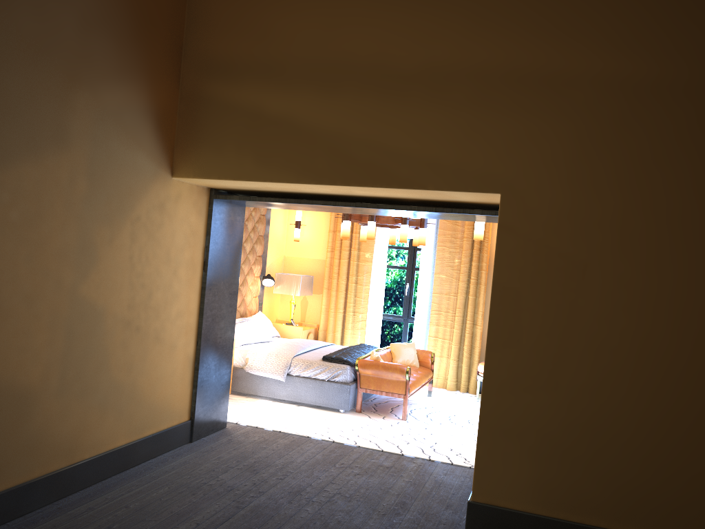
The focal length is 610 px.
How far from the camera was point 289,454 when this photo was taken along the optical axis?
5.19 metres

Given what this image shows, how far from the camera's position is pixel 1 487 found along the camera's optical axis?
346cm

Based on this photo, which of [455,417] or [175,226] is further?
[455,417]

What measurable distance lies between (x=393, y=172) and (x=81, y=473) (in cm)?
289

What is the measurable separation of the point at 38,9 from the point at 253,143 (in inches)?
62.3

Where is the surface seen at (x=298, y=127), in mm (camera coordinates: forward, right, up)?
(4385, -388, 1074)

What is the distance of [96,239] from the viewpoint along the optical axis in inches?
157

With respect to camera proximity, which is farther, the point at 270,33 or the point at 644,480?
the point at 270,33

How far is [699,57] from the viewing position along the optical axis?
11.8 feet

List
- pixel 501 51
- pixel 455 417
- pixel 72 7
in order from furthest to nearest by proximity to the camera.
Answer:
pixel 455 417, pixel 501 51, pixel 72 7

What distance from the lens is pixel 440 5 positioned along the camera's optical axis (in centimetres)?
407

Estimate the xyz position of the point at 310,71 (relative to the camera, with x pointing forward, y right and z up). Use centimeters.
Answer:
(436, -30, 147)

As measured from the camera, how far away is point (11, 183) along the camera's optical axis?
3340 millimetres

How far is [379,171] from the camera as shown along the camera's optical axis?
4196mm

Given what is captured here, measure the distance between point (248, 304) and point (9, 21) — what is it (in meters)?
5.55

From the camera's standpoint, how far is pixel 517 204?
154 inches

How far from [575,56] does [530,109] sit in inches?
16.2

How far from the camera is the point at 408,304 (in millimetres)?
9264

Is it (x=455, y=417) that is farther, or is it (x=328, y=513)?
(x=455, y=417)

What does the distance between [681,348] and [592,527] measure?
121 cm

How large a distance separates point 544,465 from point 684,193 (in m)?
1.85

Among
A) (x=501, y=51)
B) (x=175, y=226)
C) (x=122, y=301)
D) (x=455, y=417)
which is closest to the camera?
(x=501, y=51)

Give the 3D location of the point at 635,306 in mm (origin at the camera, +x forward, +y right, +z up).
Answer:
(3690, 1708, -174)
